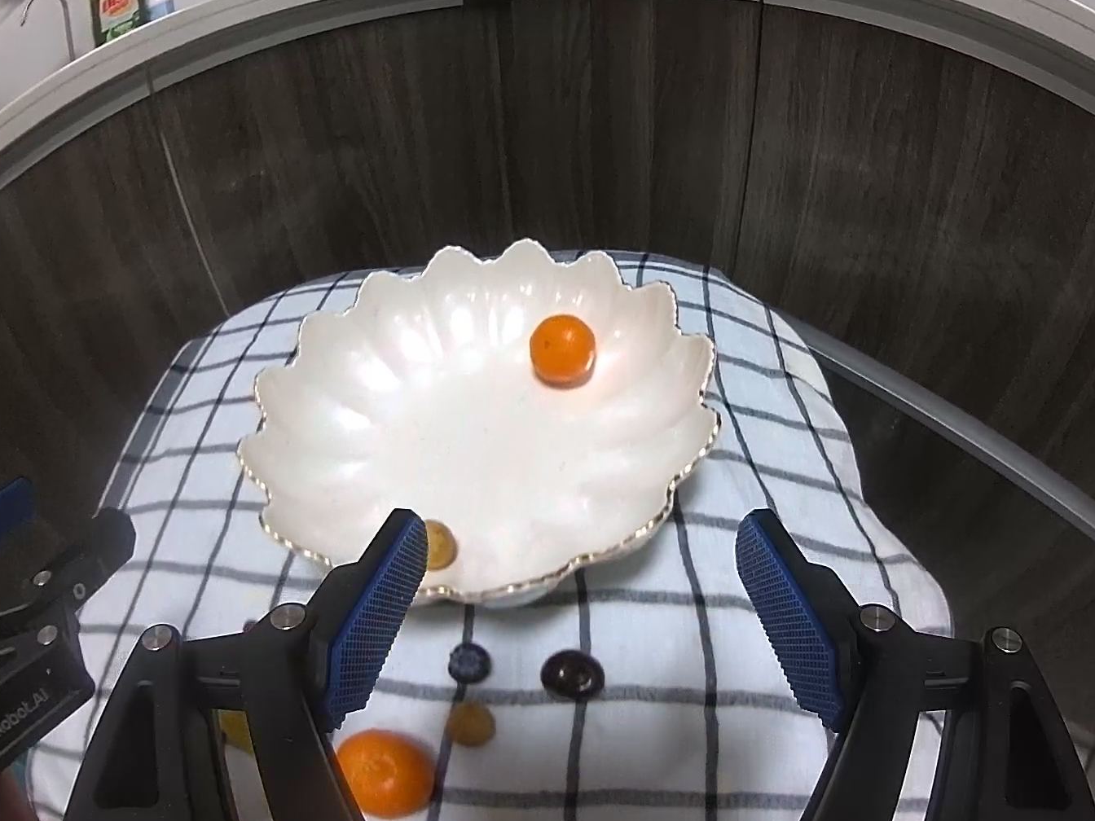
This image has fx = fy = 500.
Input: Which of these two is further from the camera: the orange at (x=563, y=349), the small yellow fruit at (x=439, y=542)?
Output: That's the orange.
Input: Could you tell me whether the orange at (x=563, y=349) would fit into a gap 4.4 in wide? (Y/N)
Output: Y
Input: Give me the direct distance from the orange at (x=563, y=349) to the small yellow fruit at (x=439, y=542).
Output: Straight line: 5.9 in.
